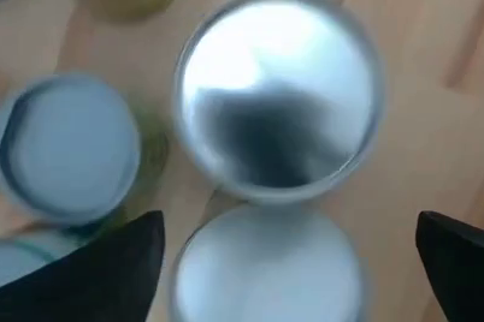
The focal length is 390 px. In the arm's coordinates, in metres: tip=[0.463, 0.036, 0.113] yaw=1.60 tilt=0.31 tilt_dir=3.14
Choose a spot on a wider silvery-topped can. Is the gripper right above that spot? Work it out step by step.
Wider silvery-topped can: at (279, 95)
Where the gripper would land: (292, 212)
Gap right in the picture ≈ -0.005 m
Gap up in the picture ≈ 0.038 m
Picture right, in the arm's axes = (cos(yaw), sin(yaw)) = (cos(1.60), sin(1.60)) = (-0.029, 1.000)
Picture up, in the arm's axes = (-sin(yaw), cos(yaw)) = (-1.000, -0.029)
Move = gap right · picture right + gap up · picture up = -0.005 · (-0.029, 1.000) + 0.038 · (-1.000, -0.029) = (-0.038, -0.006) m
Goal = tip + move = (0.463, 0.036) + (-0.038, -0.006) = (0.425, 0.030) m
Length of the move = √((-0.038)² + (-0.006)²) = 0.038 m
Lined up (within 0.02 m)? 0.038 ≥ 0.02, so no
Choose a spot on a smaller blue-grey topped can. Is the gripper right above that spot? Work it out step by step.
Smaller blue-grey topped can: at (65, 143)
Where the gripper would land: (292, 212)
Gap right in the picture ≈ -0.096 m
Gap up in the picture ≈ 0.023 m
Picture right, in the arm's axes = (cos(yaw), sin(yaw)) = (cos(1.60), sin(1.60)) = (-0.029, 1.000)
Picture up, in the arm's axes = (-sin(yaw), cos(yaw)) = (-1.000, -0.029)
Move = gap right · picture right + gap up · picture up = -0.096 · (-0.029, 1.000) + 0.023 · (-1.000, -0.029) = (-0.020, -0.097) m
Goal = tip + move = (0.463, 0.036) + (-0.020, -0.097) = (0.443, -0.061) m
Length of the move = √((-0.020)² + (-0.097)²) = 0.099 m
Lined up (within 0.02 m)? 0.099 ≥ 0.02, so no
